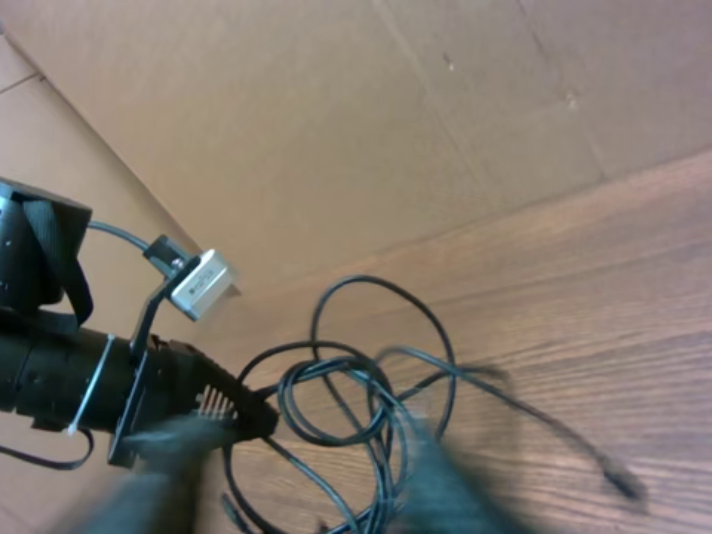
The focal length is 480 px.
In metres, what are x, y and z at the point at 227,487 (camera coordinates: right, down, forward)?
(-0.164, 0.282, 0.603)

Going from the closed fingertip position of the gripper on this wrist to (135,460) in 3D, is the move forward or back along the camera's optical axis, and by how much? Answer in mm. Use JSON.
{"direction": "forward", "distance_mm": 164}

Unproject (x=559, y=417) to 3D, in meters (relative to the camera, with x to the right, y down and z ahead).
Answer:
(0.170, 0.126, 0.419)

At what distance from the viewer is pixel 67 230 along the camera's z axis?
24.7 cm

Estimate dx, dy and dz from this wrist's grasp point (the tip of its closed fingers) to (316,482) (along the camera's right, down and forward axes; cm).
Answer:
(-3.5, 20.1, 42.9)

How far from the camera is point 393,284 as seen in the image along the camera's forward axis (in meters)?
0.726

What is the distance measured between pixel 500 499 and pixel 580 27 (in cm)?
47.5

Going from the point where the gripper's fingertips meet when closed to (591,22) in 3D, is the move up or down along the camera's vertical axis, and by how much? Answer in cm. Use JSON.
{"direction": "up", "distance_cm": 29.0}

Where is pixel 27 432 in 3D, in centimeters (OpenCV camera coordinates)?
(-60.1, 30.3, 82.8)

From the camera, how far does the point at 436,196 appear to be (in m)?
0.739

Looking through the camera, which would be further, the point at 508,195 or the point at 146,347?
the point at 508,195

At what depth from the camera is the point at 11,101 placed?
912mm

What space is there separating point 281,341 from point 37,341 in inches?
23.30

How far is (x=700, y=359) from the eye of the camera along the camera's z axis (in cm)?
38.8

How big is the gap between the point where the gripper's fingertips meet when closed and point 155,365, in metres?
0.207

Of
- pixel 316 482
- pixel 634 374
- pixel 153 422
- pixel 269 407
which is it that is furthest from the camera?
pixel 316 482

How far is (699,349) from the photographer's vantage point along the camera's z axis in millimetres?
395

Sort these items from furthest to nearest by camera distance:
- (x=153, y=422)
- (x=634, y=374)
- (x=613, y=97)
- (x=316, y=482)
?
1. (x=613, y=97)
2. (x=316, y=482)
3. (x=634, y=374)
4. (x=153, y=422)

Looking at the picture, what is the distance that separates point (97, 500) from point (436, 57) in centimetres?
90.0

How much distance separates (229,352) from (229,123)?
1.425 feet

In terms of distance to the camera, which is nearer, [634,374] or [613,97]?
[634,374]

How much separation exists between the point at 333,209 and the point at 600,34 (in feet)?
1.503

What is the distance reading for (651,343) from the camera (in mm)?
421

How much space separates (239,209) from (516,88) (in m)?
0.560

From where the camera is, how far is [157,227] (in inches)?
42.82

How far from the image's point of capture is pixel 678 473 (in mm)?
339

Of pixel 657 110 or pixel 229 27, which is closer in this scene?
pixel 657 110
